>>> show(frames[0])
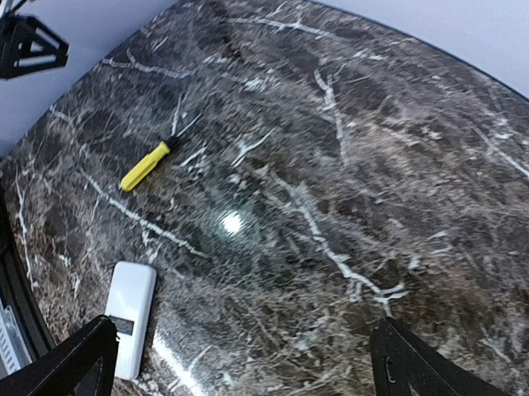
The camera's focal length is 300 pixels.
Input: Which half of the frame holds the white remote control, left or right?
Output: Left
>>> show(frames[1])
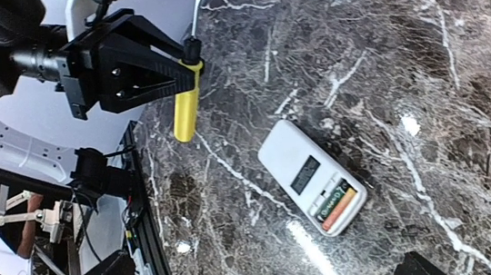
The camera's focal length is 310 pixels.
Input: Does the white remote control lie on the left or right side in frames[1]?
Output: Right
